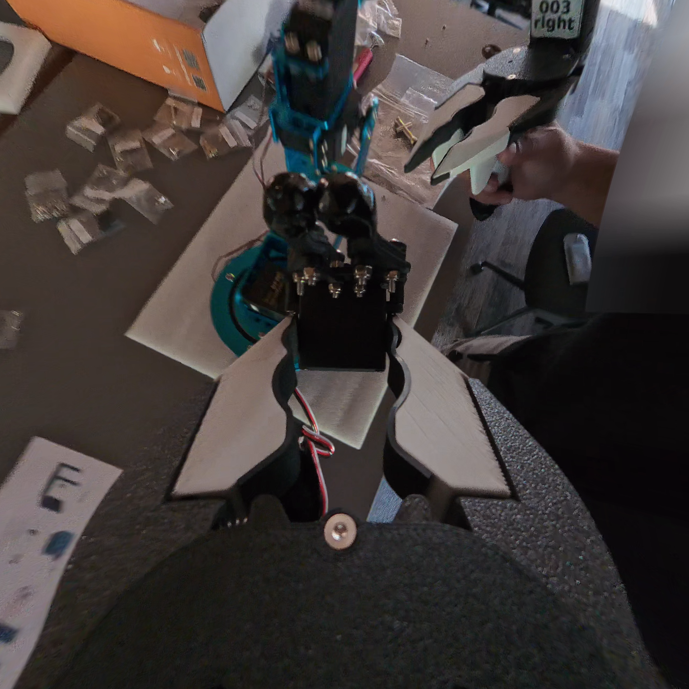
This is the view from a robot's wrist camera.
Which lies at a shorter distance from the camera: the spot at pixel x=91, y=229 or the spot at pixel x=34, y=445? spot at pixel x=34, y=445
what is distance of the spot at pixel x=618, y=546 to the camera
Give it in millimetres. Digits only. 221
How far does the camera sit from the spot at pixel x=400, y=279 (millimetres)? Digits only. 123
The spot at pixel x=44, y=281 — depth (millimetres)? Digits only. 318
